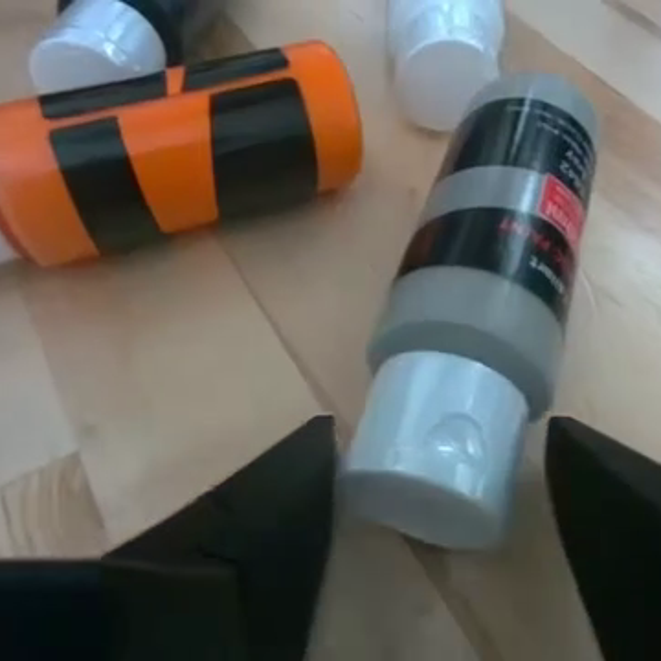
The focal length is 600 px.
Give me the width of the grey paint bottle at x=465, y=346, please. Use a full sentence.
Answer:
In reality, the grey paint bottle at x=465, y=346 is 2.9 cm wide.
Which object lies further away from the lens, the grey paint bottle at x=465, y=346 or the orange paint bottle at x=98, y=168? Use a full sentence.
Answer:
Looking at the grey paint bottle at x=465, y=346 and the orange paint bottle at x=98, y=168, the one further back is the orange paint bottle.
